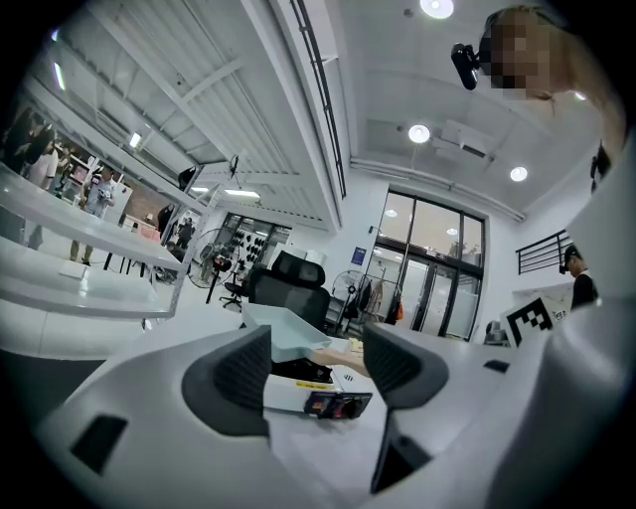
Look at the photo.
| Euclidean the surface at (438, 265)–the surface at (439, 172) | 9 feet |
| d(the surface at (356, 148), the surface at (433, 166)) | 8 feet |
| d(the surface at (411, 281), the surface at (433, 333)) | 5 feet |
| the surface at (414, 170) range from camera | 12 feet |
